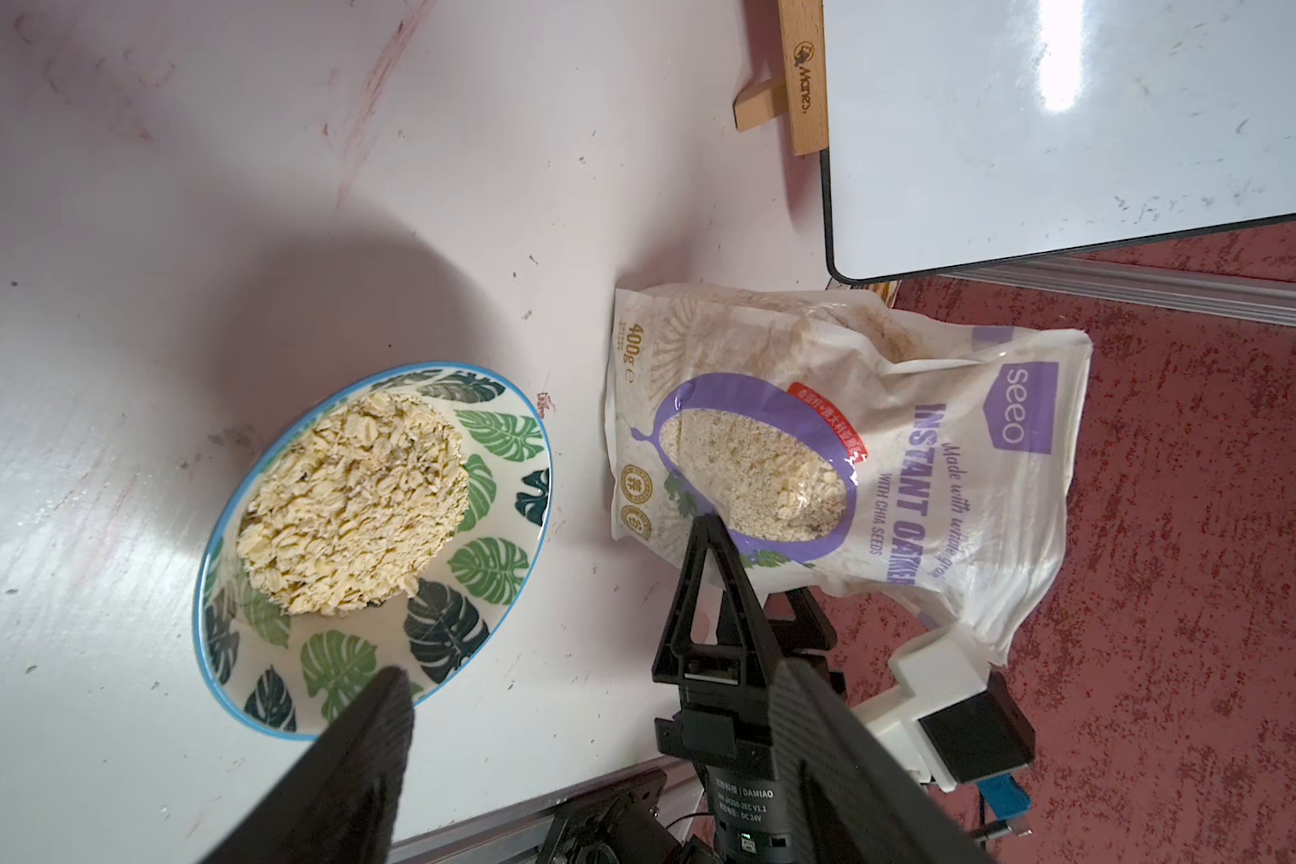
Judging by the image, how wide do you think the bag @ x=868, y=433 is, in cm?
The bag @ x=868, y=433: about 13.8 centimetres.
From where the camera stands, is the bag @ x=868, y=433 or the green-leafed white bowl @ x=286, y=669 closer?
The green-leafed white bowl sits closer.
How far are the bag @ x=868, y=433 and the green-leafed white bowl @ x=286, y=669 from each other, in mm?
My estimate is 235 millimetres.
